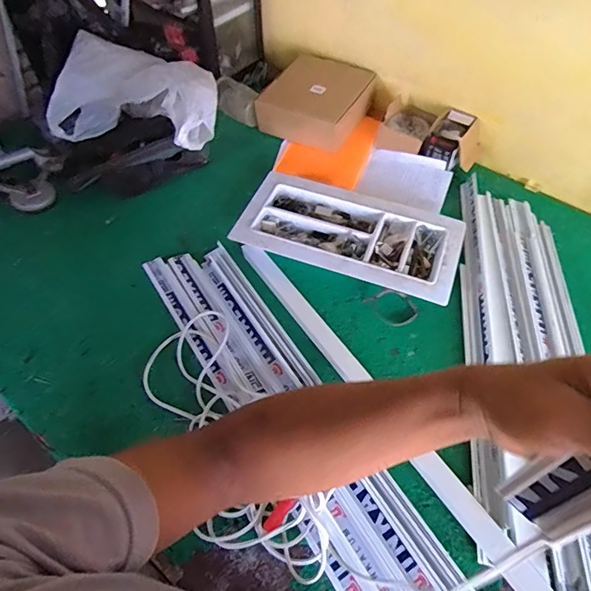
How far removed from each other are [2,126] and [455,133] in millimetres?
1217

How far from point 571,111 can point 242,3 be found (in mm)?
908

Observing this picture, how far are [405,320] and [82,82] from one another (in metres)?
0.88

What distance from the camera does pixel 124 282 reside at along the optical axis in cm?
98.5

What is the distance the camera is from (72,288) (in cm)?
97.4

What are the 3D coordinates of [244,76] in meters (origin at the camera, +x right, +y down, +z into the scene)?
(-0.157, -0.670, 1.383)

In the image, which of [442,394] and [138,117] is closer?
[442,394]

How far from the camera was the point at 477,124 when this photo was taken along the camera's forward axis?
1.19 meters

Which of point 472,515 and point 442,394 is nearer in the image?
point 442,394

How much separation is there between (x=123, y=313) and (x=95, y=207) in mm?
311

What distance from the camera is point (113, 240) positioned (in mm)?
1045

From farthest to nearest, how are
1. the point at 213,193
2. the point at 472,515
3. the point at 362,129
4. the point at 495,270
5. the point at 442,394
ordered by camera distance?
the point at 362,129
the point at 213,193
the point at 495,270
the point at 472,515
the point at 442,394

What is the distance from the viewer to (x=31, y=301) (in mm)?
950

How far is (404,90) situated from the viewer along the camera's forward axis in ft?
4.09

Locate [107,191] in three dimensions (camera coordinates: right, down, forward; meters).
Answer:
(-0.459, -0.254, 1.100)

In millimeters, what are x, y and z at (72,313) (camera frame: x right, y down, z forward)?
(-465, 37, 942)

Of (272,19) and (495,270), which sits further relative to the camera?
(272,19)

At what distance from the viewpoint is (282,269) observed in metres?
1.01

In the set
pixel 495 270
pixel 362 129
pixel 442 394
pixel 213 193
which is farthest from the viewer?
pixel 362 129

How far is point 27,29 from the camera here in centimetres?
100.6

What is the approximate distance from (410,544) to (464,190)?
0.83 metres

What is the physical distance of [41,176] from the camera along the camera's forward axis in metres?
1.10

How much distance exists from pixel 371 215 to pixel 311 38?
59.6 centimetres
